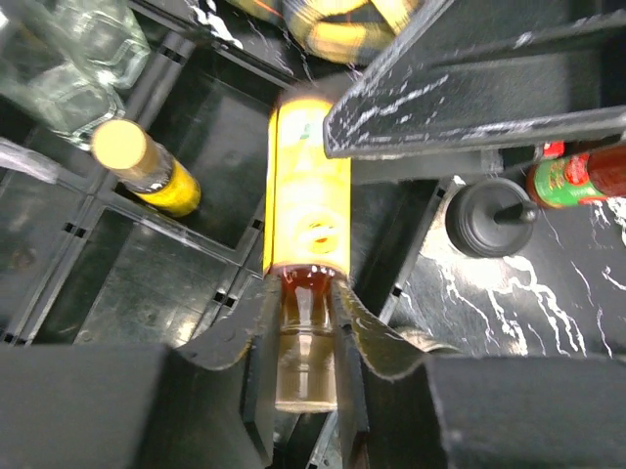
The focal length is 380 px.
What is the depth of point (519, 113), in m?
0.10
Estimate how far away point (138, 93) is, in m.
0.29
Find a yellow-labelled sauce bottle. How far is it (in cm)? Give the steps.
Position in the image: (153, 175)
Edge pixels: (127, 188), (164, 149)
Size in the image = √((164 − 127)² + (188 − 149)²) = 54 px
Physical size ≈ 3.5 cm
Distance from the camera = focal length × physical size ÷ size in the image = 380 × 3.5 ÷ 54 = 24.6 cm
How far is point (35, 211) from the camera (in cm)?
34.9
